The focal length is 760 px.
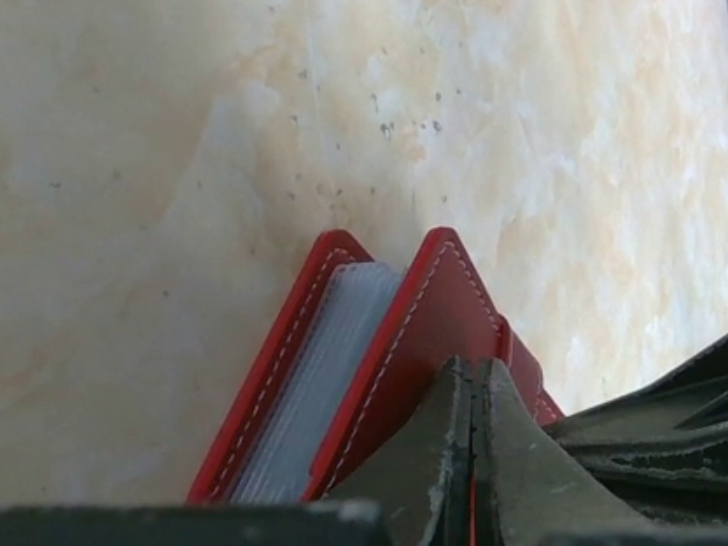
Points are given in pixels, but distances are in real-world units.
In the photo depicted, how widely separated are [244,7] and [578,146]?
0.148 metres

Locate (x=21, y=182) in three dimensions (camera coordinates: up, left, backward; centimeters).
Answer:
(1.3, 4.7, -11.3)

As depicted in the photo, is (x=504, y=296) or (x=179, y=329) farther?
(x=504, y=296)

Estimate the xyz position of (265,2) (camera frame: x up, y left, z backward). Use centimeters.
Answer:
(5.2, 1.8, -14.8)

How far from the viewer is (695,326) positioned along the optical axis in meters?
0.359

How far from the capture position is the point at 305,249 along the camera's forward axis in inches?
6.05

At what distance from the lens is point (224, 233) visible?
0.139 meters

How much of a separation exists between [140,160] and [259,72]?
32mm

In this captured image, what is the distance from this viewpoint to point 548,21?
24.3 centimetres

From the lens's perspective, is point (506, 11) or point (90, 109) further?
point (506, 11)

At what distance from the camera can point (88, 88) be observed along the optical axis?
0.120 m

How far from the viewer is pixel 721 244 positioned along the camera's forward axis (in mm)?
400

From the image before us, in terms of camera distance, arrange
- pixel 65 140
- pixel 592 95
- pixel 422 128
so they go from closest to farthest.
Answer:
pixel 65 140 → pixel 422 128 → pixel 592 95

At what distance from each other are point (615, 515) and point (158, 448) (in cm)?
7.9

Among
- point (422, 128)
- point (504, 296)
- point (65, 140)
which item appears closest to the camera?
point (65, 140)

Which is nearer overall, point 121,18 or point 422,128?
point 121,18

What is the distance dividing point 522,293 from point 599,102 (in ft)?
0.311

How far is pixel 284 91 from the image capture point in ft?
0.495

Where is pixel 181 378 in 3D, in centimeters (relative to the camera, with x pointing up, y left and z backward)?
(-1.8, 3.0, -13.1)

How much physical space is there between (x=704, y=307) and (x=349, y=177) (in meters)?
0.276

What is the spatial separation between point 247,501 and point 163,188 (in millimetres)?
56

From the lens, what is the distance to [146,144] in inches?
5.02

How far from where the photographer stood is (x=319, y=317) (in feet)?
0.498
